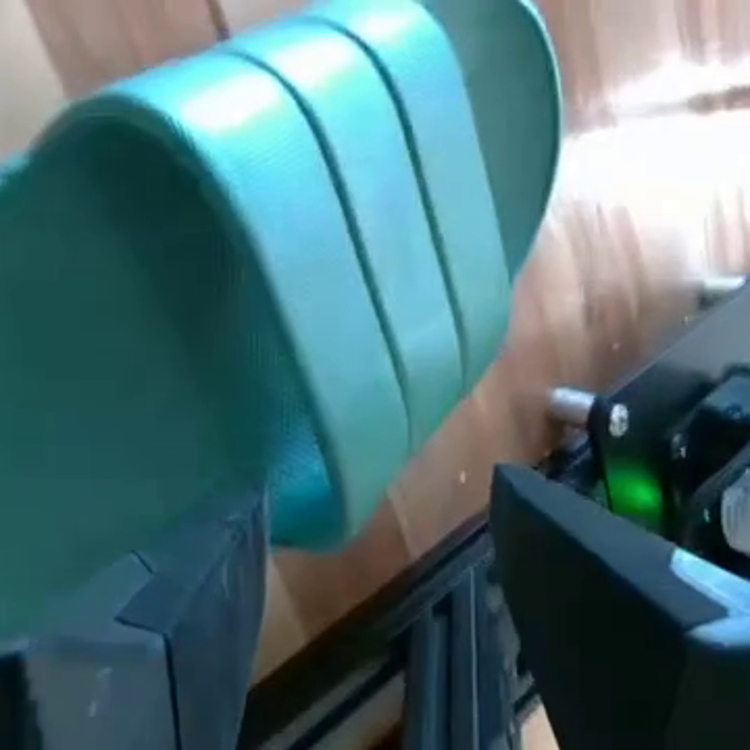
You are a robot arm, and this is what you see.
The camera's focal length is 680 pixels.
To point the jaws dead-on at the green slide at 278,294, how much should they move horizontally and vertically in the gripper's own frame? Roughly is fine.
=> 2 cm left, 3 cm up
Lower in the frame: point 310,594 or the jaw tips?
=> point 310,594
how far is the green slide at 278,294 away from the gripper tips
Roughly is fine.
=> 4 cm
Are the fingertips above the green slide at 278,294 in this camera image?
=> no
